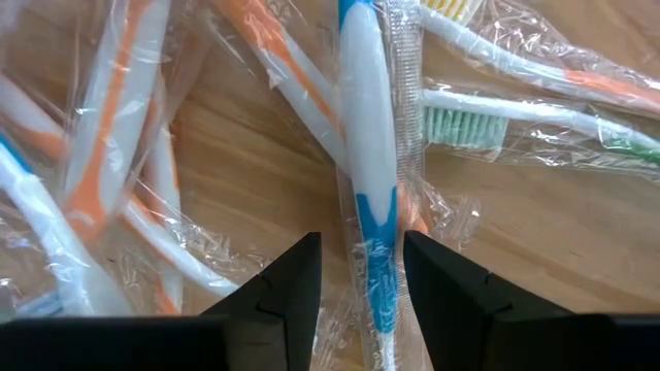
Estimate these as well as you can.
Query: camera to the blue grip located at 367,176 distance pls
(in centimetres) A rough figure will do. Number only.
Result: 10
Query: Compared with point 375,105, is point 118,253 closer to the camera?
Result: No
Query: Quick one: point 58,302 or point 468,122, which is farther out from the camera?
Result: point 468,122
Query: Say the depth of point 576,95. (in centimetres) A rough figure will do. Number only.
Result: 11
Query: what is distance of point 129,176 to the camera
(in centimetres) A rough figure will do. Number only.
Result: 10
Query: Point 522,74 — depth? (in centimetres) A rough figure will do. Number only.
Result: 11
